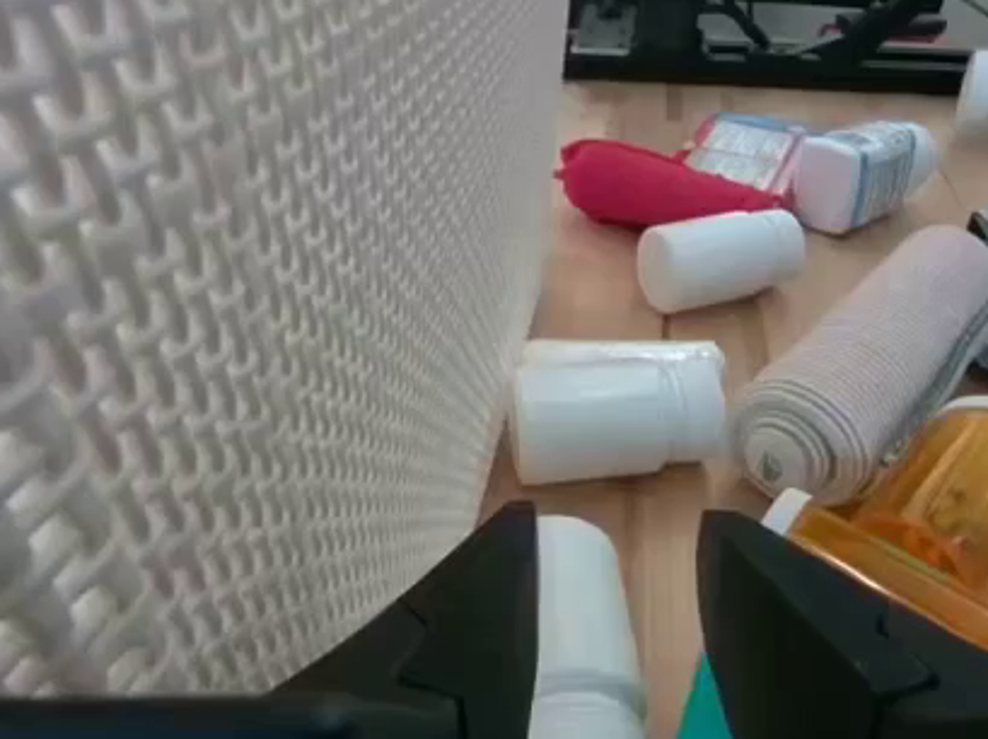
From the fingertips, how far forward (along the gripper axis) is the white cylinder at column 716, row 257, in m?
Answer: ~0.235 m
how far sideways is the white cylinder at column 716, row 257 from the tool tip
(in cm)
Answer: 6.0 cm to the right
